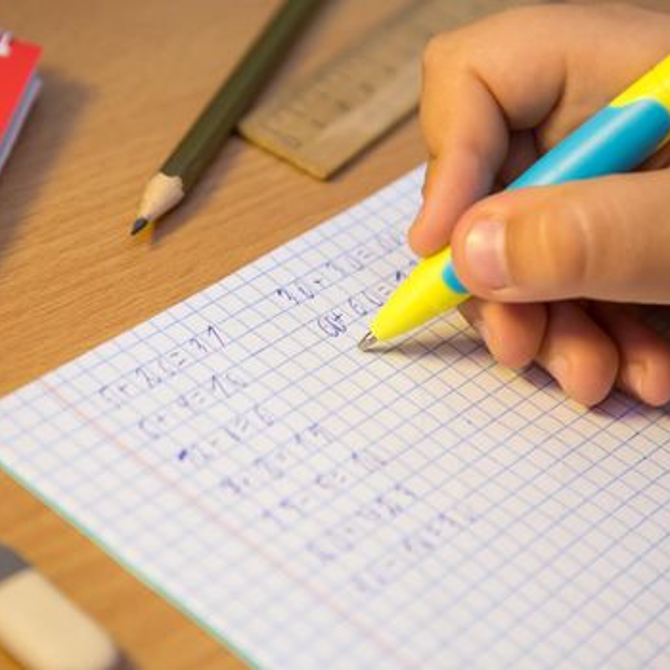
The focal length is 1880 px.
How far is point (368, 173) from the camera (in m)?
0.356
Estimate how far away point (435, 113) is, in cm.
33.4
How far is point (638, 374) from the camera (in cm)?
31.1
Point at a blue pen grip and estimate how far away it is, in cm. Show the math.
Position in the image: (594, 152)
Edge pixels: (443, 268), (661, 106)
Apparent size = √((661 − 443)² + (268 − 106)²) = 272 px
Real size ≈ 4.3 cm
Distance = focal length × real size ÷ apparent size = 1880 × 4.3 ÷ 272 = 29.7 cm
